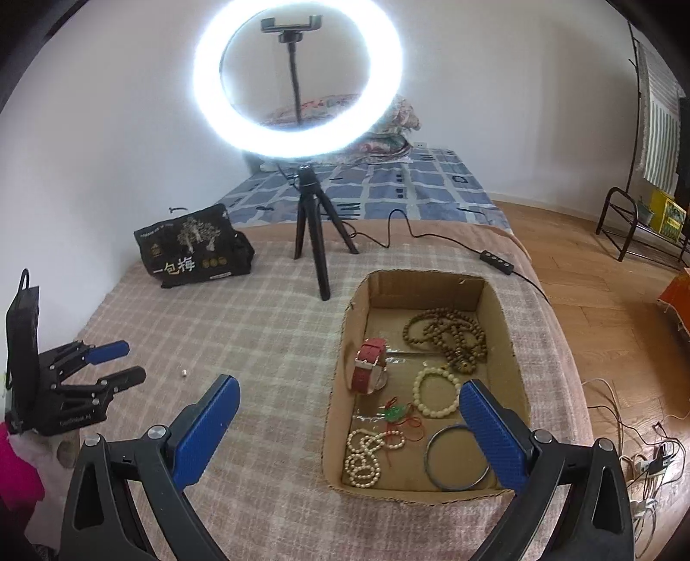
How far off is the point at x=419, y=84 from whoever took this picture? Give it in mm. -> Maybe 1075 mm.
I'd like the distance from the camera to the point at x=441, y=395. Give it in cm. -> 26.5 cm or so.
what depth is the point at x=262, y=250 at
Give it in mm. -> It's roughly 534 mm from the lens.
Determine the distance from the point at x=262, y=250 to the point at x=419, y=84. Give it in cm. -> About 135.3 cm apart.
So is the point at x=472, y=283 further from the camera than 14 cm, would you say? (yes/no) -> Yes
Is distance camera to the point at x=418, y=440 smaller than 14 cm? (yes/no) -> No
